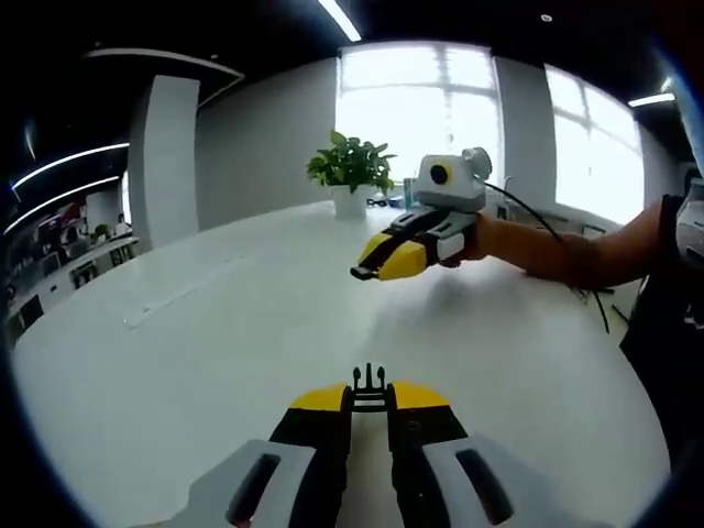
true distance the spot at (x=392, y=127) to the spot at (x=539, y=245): 8 feet.
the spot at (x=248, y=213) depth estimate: 9 feet.
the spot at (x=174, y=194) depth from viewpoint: 6 feet.
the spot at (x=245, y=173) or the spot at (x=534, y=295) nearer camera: The spot at (x=534, y=295).
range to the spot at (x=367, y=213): 3 feet.
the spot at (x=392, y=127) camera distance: 7 feet.
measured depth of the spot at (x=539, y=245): 1 foot.
